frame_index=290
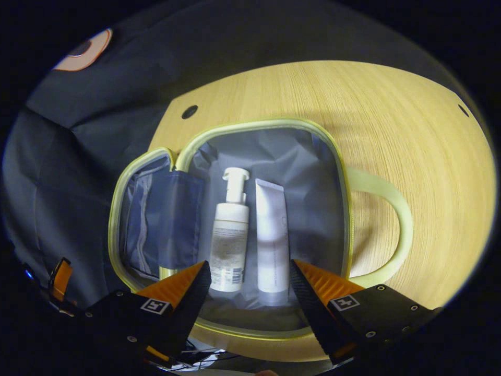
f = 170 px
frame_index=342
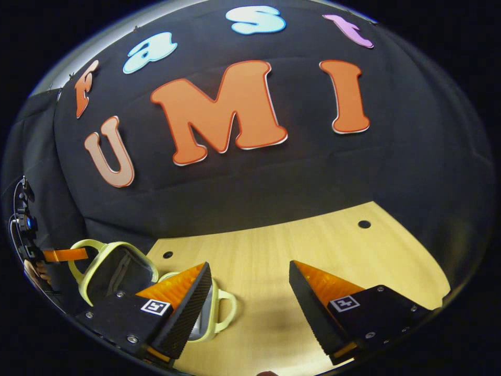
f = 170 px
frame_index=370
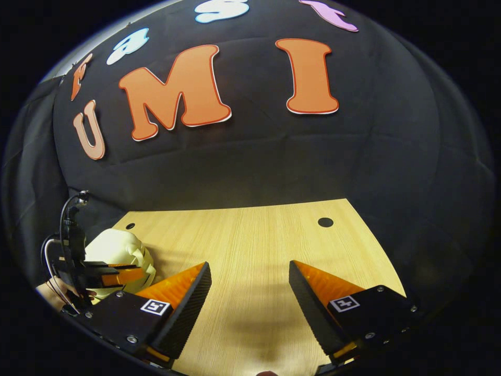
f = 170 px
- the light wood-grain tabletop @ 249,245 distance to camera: 49 cm
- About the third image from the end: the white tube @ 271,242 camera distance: 19 cm
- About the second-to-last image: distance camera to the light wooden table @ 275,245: 59 cm
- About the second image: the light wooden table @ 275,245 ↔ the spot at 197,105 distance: 59 cm
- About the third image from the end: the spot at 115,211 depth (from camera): 28 cm
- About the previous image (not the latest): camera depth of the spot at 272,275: 46 cm
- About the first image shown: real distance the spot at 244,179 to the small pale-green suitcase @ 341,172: 13 cm
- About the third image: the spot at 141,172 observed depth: 55 cm
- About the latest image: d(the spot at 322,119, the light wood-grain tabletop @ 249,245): 49 cm
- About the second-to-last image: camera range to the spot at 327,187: 58 cm
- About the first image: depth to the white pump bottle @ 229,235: 19 cm
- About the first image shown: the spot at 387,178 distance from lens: 18 cm
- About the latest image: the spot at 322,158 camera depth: 52 cm
